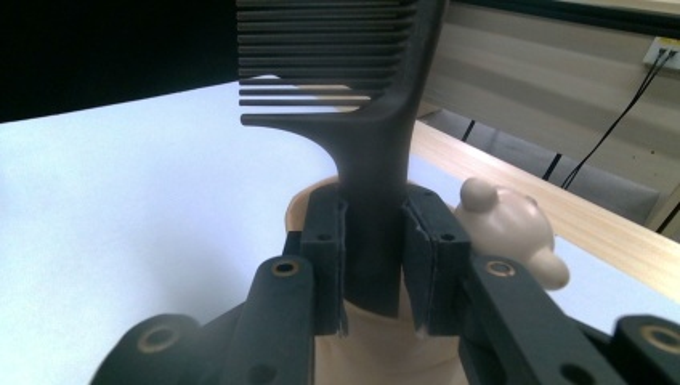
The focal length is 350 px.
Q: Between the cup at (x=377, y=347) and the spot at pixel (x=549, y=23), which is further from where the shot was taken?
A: the spot at pixel (x=549, y=23)
